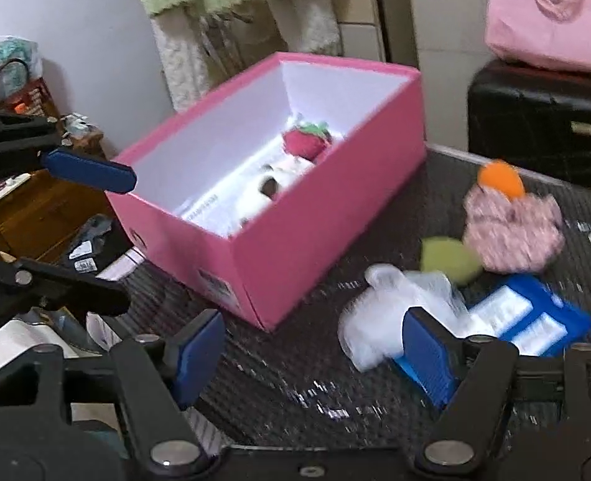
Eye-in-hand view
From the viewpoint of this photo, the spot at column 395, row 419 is 30.0 cm away.
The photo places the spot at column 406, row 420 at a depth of 29.7 cm.
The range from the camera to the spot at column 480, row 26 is 101.3 cm.
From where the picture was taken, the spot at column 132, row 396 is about 7.5 cm away.
